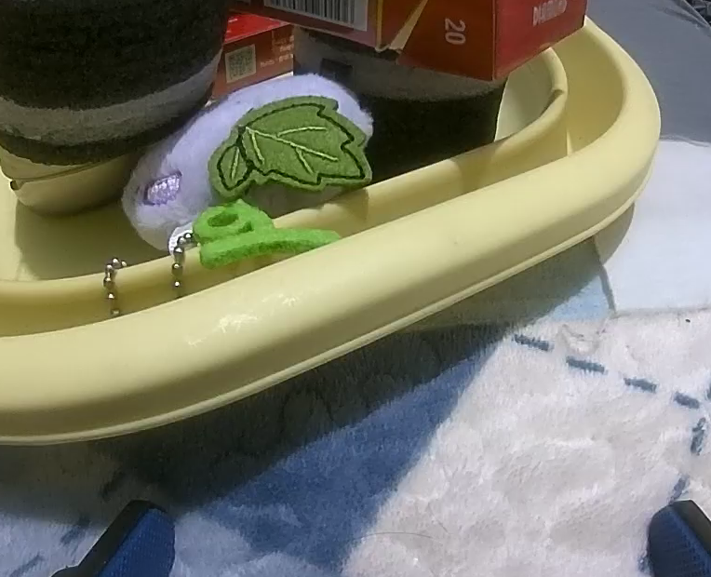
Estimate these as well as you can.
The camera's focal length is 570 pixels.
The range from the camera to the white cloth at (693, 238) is 16 centimetres.
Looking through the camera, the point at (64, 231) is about 17 centimetres away.
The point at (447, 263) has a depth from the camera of 12 centimetres.
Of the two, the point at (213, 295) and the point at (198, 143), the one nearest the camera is the point at (213, 295).
